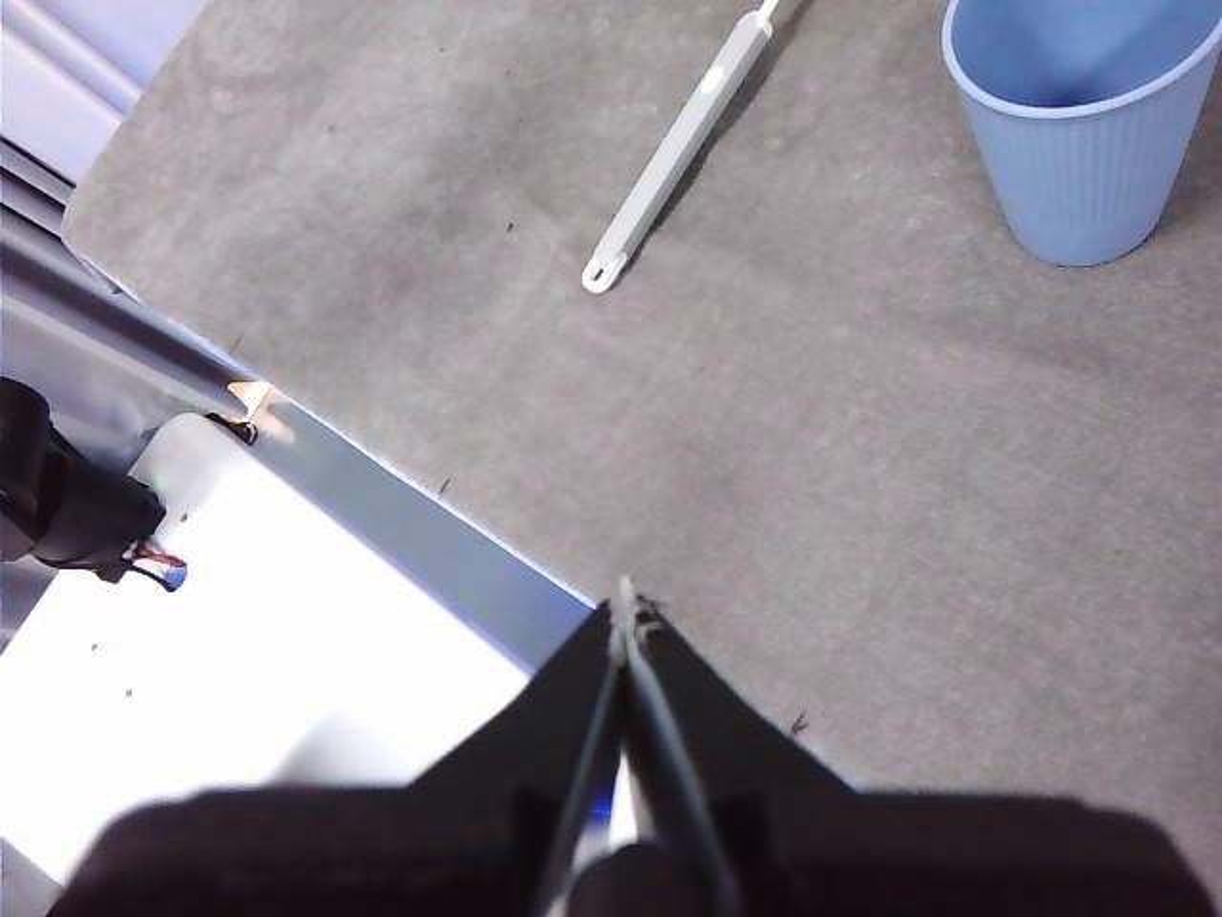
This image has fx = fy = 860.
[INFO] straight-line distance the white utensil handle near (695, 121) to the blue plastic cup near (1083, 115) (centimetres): 22
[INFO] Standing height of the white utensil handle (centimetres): 2
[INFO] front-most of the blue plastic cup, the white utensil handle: blue plastic cup
